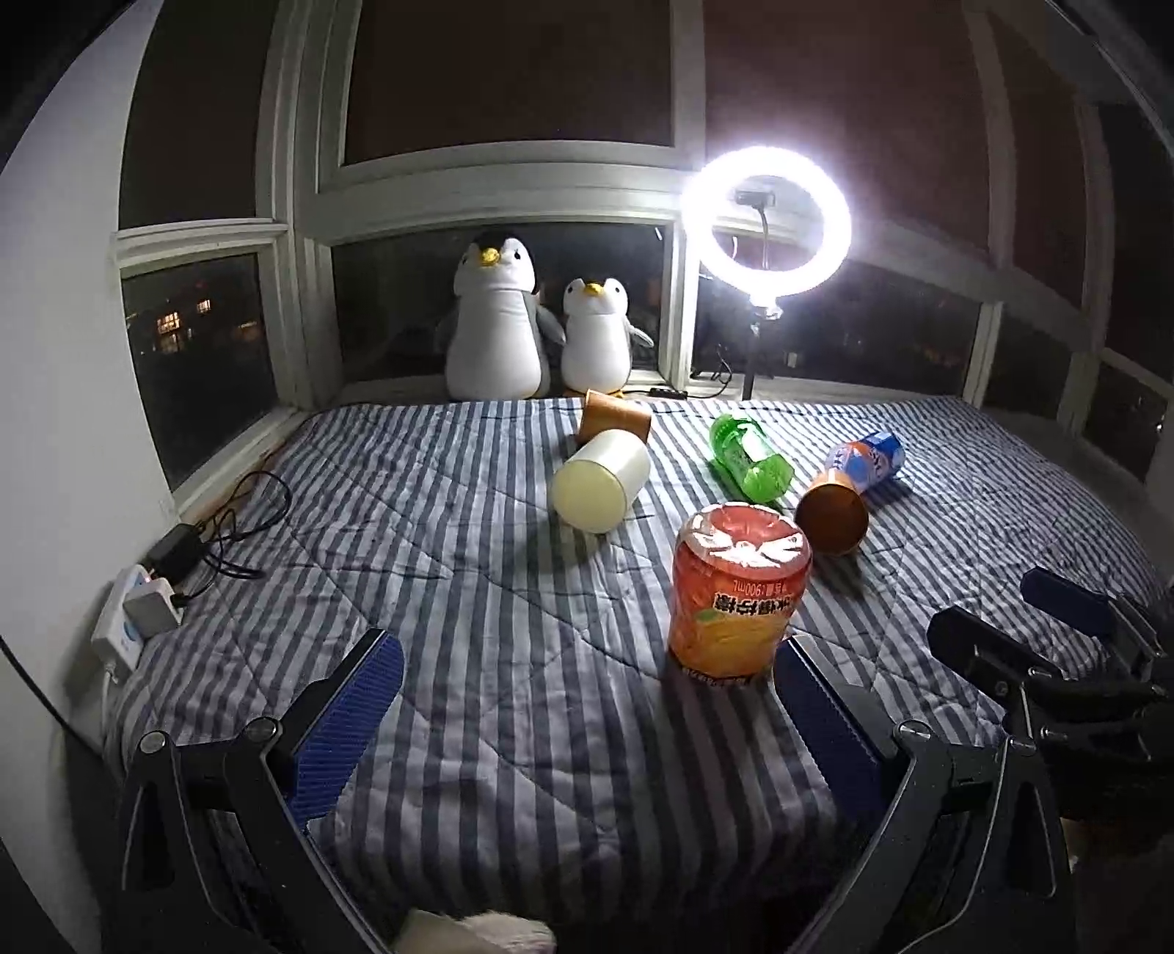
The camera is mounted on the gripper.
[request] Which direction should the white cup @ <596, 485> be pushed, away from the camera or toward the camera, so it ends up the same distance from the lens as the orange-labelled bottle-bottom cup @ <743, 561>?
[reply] Toward the camera
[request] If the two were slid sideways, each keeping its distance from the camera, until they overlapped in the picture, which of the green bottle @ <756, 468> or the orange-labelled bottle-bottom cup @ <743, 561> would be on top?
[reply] The orange-labelled bottle-bottom cup
